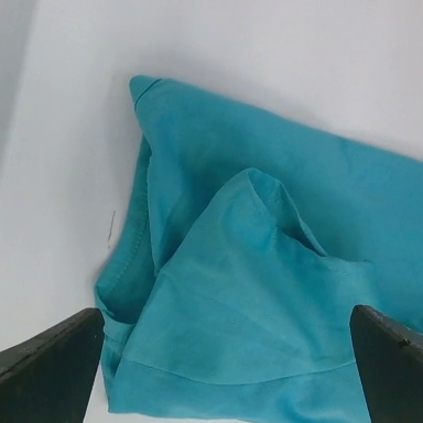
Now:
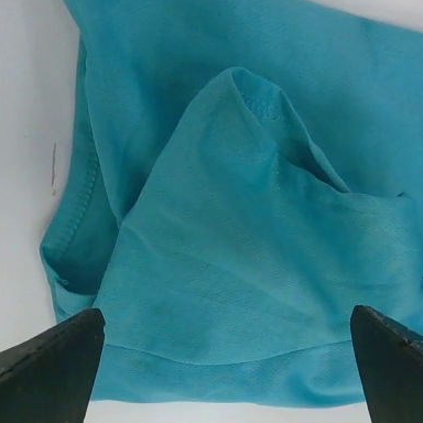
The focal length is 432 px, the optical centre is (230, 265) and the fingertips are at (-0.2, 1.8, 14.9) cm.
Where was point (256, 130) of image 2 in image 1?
[262, 210]
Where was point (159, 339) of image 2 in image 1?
[180, 361]
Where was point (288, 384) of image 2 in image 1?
[278, 406]
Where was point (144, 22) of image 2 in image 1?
[190, 133]
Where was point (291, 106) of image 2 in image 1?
[287, 194]
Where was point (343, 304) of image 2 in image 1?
[321, 341]
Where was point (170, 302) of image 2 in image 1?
[191, 332]
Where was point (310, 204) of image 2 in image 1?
[298, 264]
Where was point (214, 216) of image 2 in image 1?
[229, 269]
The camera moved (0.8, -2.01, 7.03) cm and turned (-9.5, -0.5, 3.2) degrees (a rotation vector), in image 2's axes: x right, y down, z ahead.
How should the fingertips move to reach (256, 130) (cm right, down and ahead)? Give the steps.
Match in image 1: (262, 210)
Lens distortion: small
Without the rotation = (262, 210) rotated by (9.5, 0.5, -3.2) degrees = (262, 133)
Disparity in x = 262 - 256 = 6 px, too small to triangulate
Estimated depth ≈ 18.4 cm
Right of the camera = (x - centre x) * depth / focal length = (256 - 230) * 18.4 / 432 = 1.1 cm
Down from the camera = (y - centre y) * depth / focal length = (130 - 265) * 18.4 / 432 = -5.8 cm
Offset = (right, down, depth) - fingertips = (1.1, -5.8, 18.4) - (-0.2, 1.8, 14.9) = (1.3, -7.6, 3.5) cm
Between the fingers? no
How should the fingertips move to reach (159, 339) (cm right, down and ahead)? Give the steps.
Match in image 1: (180, 361)
Lens distortion: small
Without the rotation = (180, 361) rotated by (9.5, 0.5, -3.2) degrees = (188, 290)
Disparity in y = 290 - 339 = -49 px
Pixels from centre = 290 - 265 = 25 px
Depth = (focal length * move down - pixels from centre * move ahead) / disparity = (432 * (-2.01) - 25 * 7.03) / (-49) = (-868.32 - 175.75) / (-49) = -1044.07 / (-49) = 21.3 cm
Right of the camera = (x - centre x) * depth / focal length = (159 - 230) * 21.3 / 432 = -3.5 cm
Down from the camera = (y - centre y) * depth / focal length = (339 - 265) * 21.3 / 432 = 3.6 cm
Offset = (right, down, depth) - fingertips = (-3.5, 3.6, 21.3) - (-0.2, 1.8, 14.9) = (-3.3, 1.8, 6.4) cm
Between the fingers? no
